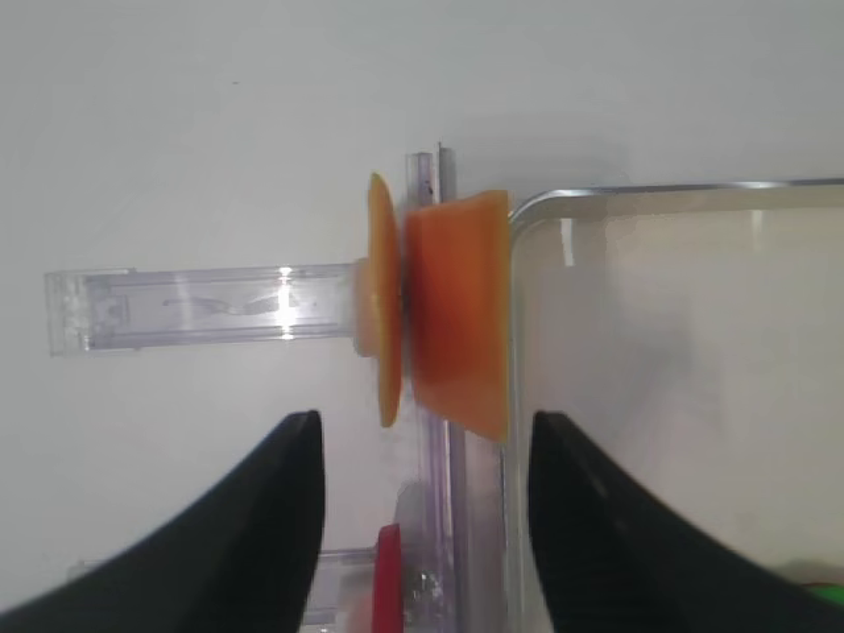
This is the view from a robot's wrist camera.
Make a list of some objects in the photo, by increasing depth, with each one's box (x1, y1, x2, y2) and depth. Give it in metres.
orange disc: [367, 174, 402, 427], 0.206 m
orange disc: [405, 191, 510, 442], 0.234 m
red disc: [372, 524, 404, 633], 0.242 m
clear plastic tube: [46, 264, 353, 356], 0.301 m
metal tray: [502, 179, 844, 632], 0.304 m

